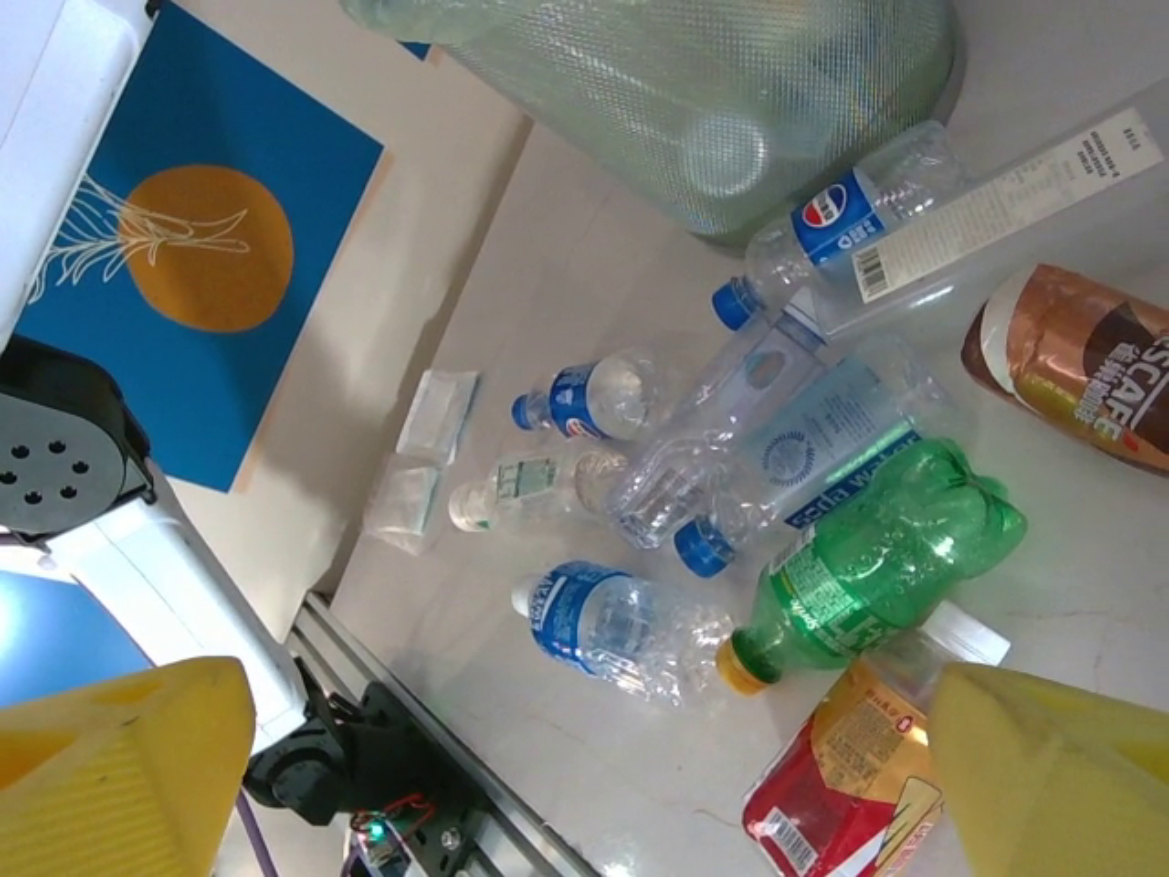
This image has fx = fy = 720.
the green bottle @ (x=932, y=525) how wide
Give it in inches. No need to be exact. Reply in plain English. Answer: The width of the green bottle @ (x=932, y=525) is 2in.
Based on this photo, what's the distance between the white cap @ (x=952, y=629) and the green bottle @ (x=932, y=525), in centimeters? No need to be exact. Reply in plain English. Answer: The actual distance between the white cap @ (x=952, y=629) and the green bottle @ (x=932, y=525) is close to 4cm.
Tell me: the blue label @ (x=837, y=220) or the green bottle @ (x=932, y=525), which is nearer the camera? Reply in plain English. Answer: Checking the blue label @ (x=837, y=220) against the green bottle @ (x=932, y=525), the one with less depth is the green bottle.
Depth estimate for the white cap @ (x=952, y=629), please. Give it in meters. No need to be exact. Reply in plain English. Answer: The camera is separated from the white cap @ (x=952, y=629) by 0.29m.
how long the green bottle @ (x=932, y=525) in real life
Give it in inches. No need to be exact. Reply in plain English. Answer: The overall length of the green bottle @ (x=932, y=525) works out to 6in.
